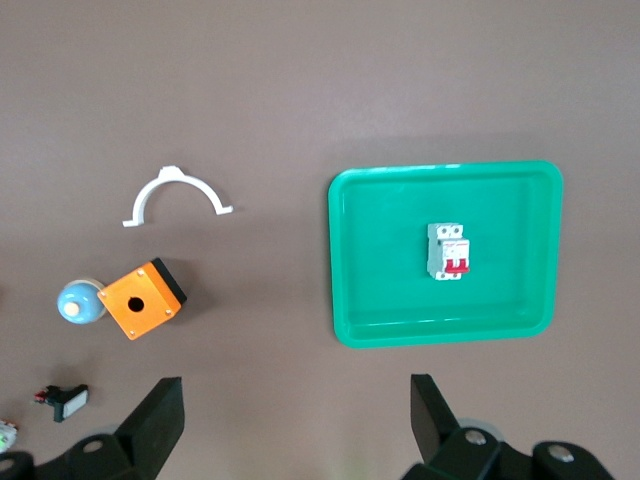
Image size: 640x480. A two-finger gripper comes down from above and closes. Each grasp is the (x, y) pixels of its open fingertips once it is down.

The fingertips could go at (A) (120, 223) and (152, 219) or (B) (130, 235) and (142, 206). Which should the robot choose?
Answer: A

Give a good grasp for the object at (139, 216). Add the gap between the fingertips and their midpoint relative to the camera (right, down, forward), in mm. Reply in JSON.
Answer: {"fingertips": [[168, 158], [174, 187]], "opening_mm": 41, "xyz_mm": [-209, -95, 533]}

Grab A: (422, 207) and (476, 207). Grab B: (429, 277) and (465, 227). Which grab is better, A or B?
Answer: B

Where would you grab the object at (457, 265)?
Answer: [[421, 259], [474, 253]]

